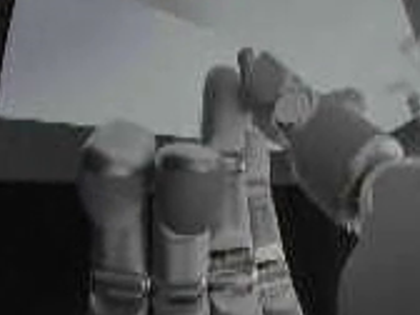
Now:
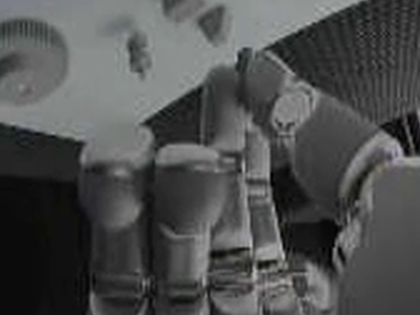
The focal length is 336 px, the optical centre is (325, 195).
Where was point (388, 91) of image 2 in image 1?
out of view
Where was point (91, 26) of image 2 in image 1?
[385, 86]
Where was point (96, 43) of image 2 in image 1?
[382, 95]
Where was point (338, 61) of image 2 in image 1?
out of view
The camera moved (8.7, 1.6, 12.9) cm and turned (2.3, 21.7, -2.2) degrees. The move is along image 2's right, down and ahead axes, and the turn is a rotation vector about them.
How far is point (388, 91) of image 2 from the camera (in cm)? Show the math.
Match in image 1: out of view, so can't triangulate
Depth by eye: about 49.7 cm
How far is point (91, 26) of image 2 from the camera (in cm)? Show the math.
Match in image 1: (385, 86)
Lens distortion: too large to triangulate
Depth by eye: about 16.4 cm
